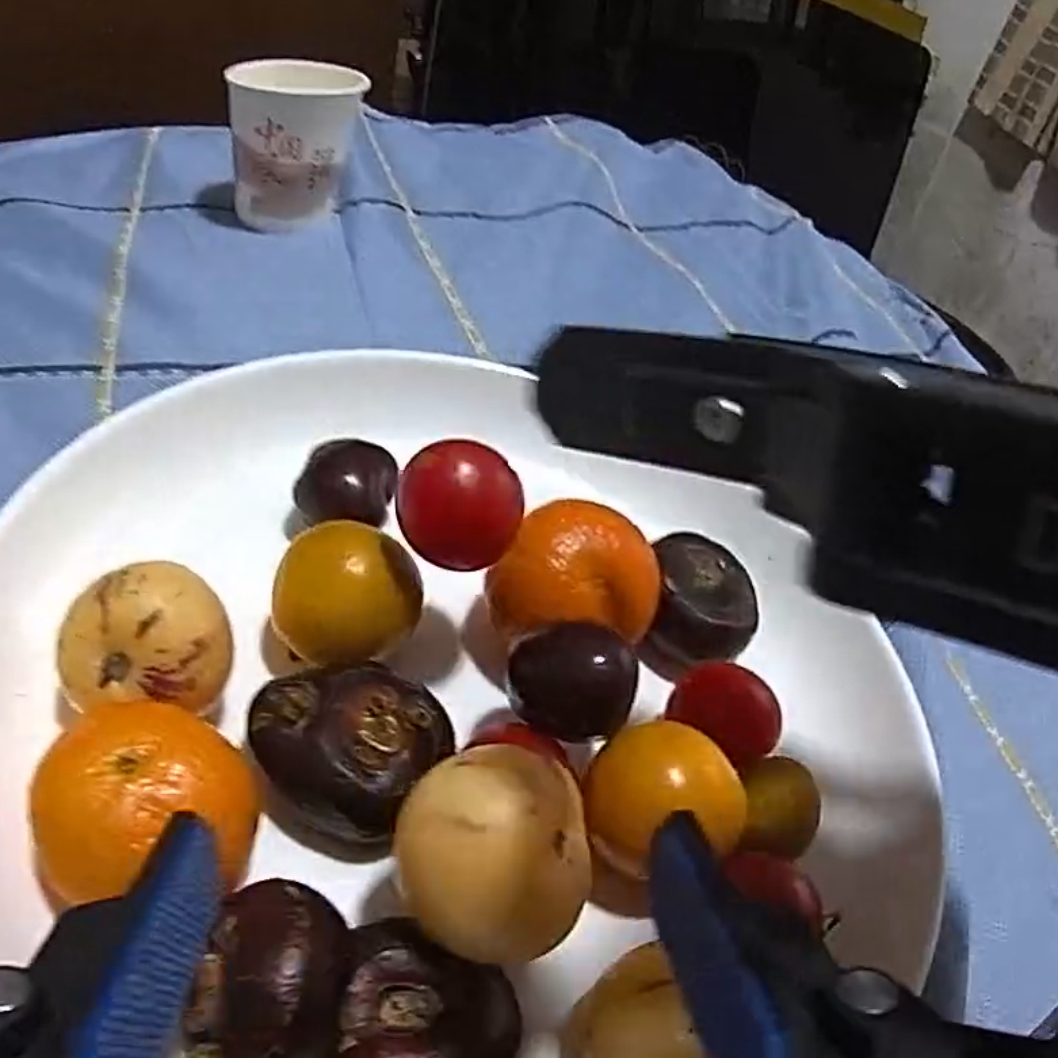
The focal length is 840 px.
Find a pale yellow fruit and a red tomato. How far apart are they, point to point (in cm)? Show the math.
Pale yellow fruit: pixel (492, 831), depth: about 14.1 cm
Red tomato: pixel (461, 501), depth: about 19.7 cm
Gap across the image: about 6.5 cm
Depth gap = 19.7 - 14.1 = 5.6 cm
Distance = sqrt(gap across the image^2 + depth gap^2) = sqrt(6.5^2 + 5.6^2) = 8.6 cm
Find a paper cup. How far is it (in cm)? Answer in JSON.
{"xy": [295, 110], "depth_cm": 34.0}
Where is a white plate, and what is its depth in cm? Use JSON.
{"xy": [190, 476], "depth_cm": 23.4}
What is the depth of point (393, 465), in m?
0.238
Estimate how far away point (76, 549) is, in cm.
20.5
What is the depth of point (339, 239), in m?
0.403
